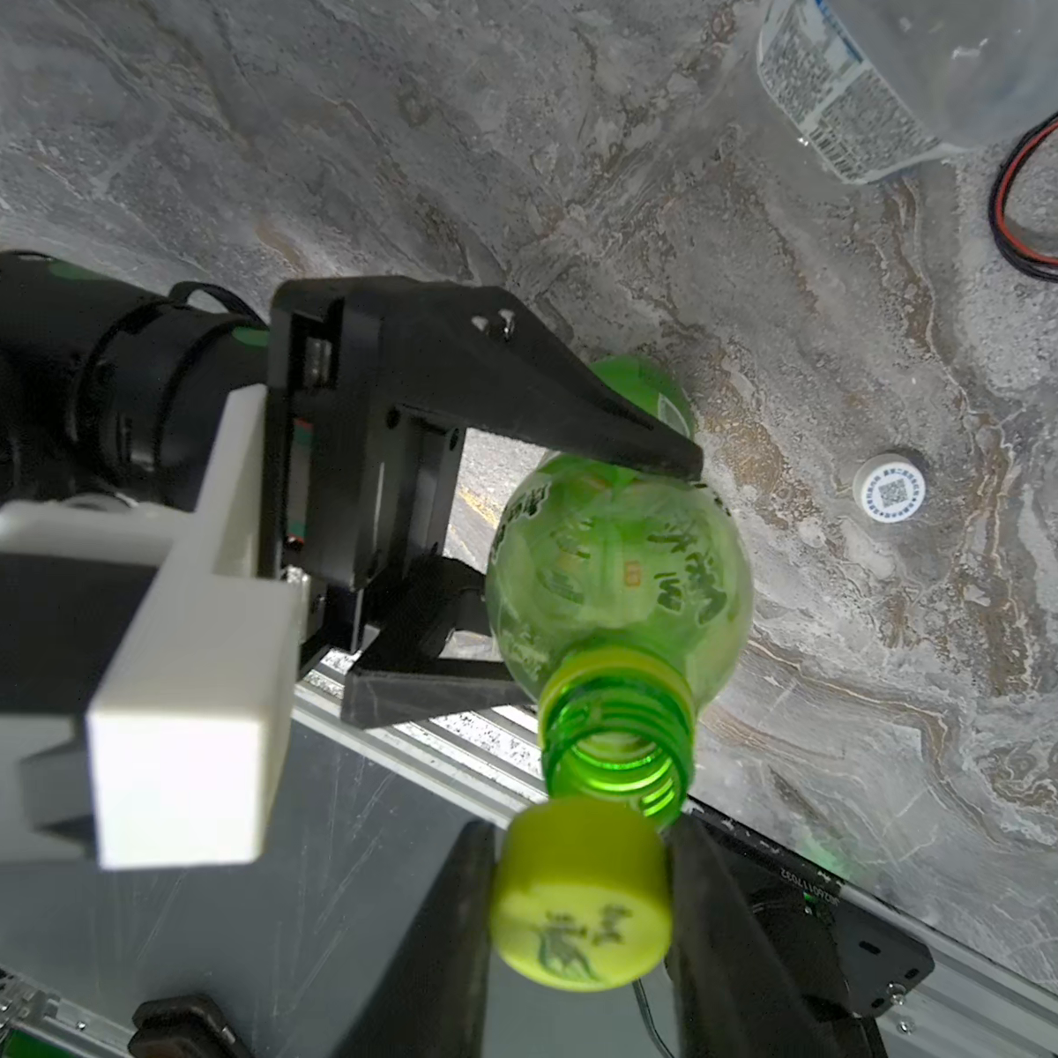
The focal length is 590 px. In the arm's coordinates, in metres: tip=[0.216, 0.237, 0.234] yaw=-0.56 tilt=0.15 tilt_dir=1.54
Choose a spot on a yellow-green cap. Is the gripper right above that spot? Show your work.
Yellow-green cap: at (571, 934)
Spot straight below the gripper: (589, 856)
Offset right in the picture: about -0.001 m
Offset up in the picture: about 0.002 m
Picture right, in the arm's axes = (cos(yaw), sin(yaw)) = (cos(-0.56), sin(-0.56)) = (0.847, -0.531)
Picture up, in the arm's axes = (-sin(yaw), cos(yaw)) = (0.531, 0.847)
Move = offset right * picture right + offset up * picture up = -0.001 * (0.847, -0.531) + 0.002 * (0.531, 0.847) = (0.000, 0.002) m
Goal = tip + move = (0.216, 0.237) + (0.000, 0.002) = (0.216, 0.239) m
Distance to move = sqrt(0.000^2 + 0.002^2) = 0.002 m
Lined up (within 0.02 m)? 0.002 < 0.02, so yes
